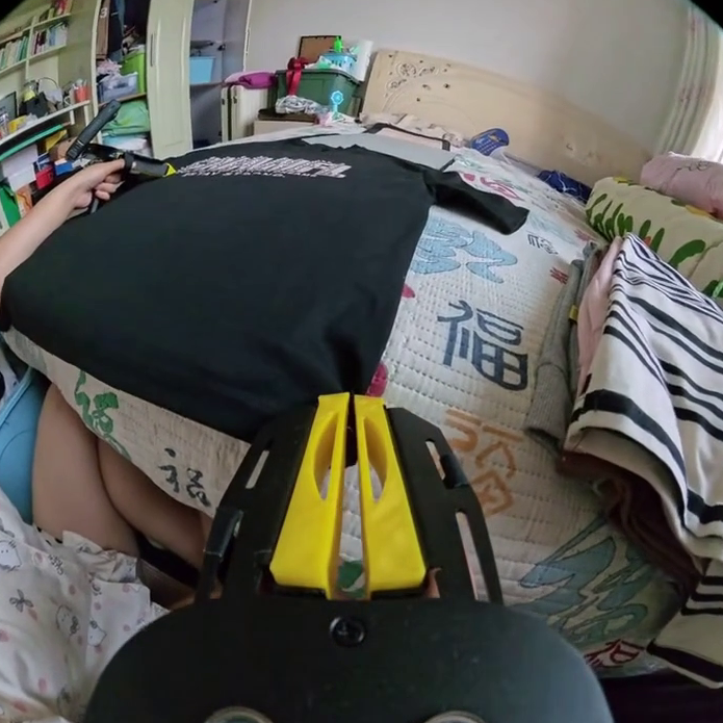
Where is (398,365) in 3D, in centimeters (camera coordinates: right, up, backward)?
(3.8, -0.4, -29.4)

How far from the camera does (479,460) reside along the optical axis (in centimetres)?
24.5

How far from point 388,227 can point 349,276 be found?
0.182 metres

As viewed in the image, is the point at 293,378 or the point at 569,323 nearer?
the point at 293,378

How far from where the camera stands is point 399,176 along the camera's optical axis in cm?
71.5

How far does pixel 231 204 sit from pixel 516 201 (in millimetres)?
940

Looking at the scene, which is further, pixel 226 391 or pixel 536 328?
pixel 536 328

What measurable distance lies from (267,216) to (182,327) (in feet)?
0.863

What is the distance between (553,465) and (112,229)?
2.302ft

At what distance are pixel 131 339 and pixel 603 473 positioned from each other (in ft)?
1.480

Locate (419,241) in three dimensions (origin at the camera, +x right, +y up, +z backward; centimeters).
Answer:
(10.0, 20.8, -48.6)

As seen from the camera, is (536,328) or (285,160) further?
(285,160)

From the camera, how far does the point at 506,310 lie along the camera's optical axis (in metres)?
0.392

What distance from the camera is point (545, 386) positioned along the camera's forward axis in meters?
0.285

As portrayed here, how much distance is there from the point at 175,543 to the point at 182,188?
0.804 m

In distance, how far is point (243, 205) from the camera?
0.451 m

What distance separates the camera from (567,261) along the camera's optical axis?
595 millimetres

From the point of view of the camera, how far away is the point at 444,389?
284 mm

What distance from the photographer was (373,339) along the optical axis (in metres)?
0.287

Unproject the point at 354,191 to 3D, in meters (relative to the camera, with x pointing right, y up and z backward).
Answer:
(-0.012, 0.351, -0.560)

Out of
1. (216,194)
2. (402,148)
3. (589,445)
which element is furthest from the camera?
(402,148)

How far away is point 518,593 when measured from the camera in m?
0.201

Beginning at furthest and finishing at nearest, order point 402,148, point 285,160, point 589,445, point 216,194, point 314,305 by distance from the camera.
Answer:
point 402,148 → point 285,160 → point 216,194 → point 314,305 → point 589,445
